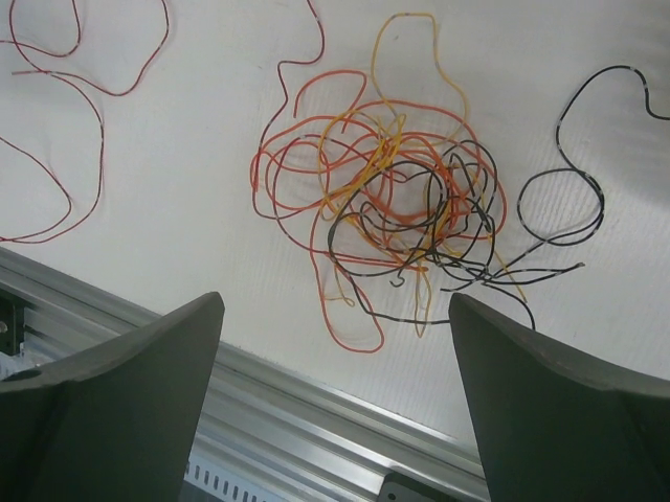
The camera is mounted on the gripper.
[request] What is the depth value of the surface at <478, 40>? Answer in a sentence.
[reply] The surface at <478, 40> lies at roughly 0.247 metres from the camera.
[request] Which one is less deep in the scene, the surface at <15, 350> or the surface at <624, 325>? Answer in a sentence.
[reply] For the surface at <15, 350> versus the surface at <624, 325>, closer to the camera is the surface at <624, 325>.
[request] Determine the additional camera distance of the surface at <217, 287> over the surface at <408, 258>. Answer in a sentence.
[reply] Compared with the surface at <408, 258>, the surface at <217, 287> is farther from the lens by 0.058 metres.
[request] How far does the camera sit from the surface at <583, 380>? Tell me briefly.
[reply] The depth at the surface at <583, 380> is 0.071 metres.
